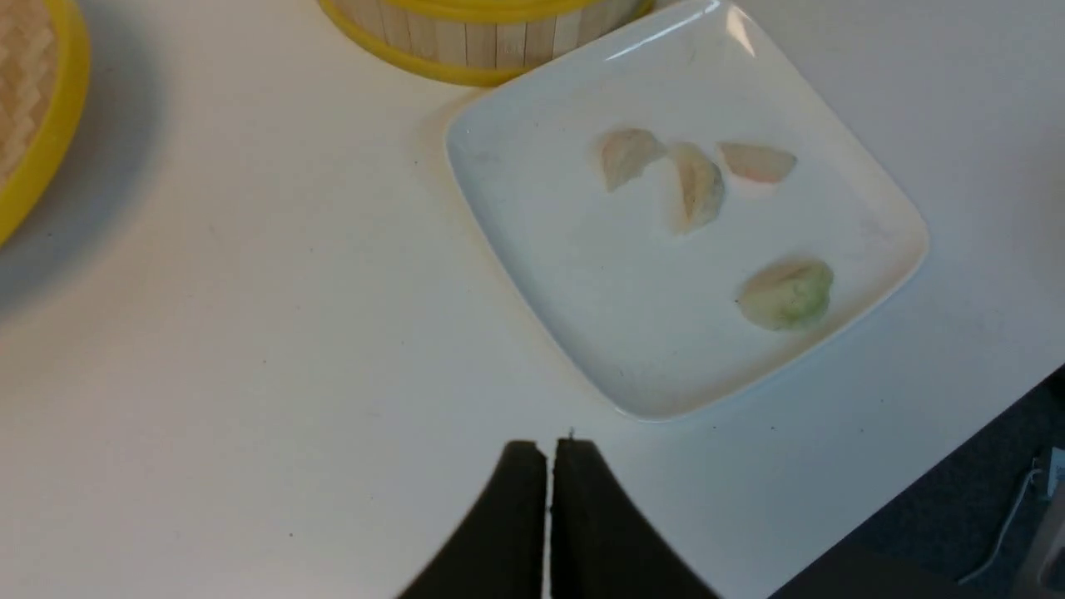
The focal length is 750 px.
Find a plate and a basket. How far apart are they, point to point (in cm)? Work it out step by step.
Plate: pixel (630, 285), depth ≈ 44.2 cm
Basket: pixel (471, 42), depth ≈ 45.3 cm
Gap across the image ≈ 17.4 cm
Depth gap = 45.3 - 44.2 = 1.1 cm
Straight-line distance = √(gap across the image² + depth gap²) = √(17.4² + 1.1²) = 17.4 cm
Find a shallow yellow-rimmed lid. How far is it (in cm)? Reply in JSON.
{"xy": [46, 36], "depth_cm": 40.6}
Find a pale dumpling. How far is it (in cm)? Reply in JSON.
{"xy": [782, 302], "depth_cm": 42.7}
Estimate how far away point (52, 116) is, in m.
0.363
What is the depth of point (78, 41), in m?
0.393
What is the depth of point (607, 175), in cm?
46.5
